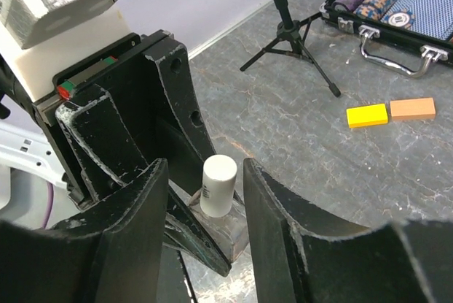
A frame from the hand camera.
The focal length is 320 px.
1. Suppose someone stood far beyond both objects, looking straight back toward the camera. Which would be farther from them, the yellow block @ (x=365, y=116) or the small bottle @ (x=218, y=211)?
the small bottle
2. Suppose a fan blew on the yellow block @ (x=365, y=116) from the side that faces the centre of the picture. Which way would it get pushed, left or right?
right
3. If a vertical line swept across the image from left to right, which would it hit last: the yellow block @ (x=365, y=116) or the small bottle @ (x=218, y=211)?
the yellow block
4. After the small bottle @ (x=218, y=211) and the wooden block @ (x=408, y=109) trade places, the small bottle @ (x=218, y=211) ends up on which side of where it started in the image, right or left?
right
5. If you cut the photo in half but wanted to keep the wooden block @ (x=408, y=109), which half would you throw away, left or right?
left
